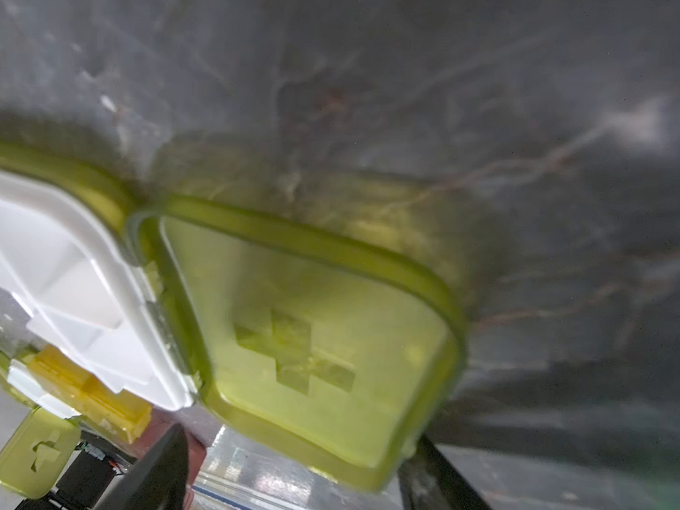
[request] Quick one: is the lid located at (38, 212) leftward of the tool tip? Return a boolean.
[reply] True
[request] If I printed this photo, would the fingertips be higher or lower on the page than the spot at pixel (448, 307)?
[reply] Lower
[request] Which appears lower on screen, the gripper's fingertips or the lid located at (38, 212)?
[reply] The gripper's fingertips
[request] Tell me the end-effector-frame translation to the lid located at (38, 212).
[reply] Left 6.1 cm, then up 6.4 cm, then forward 0.7 cm
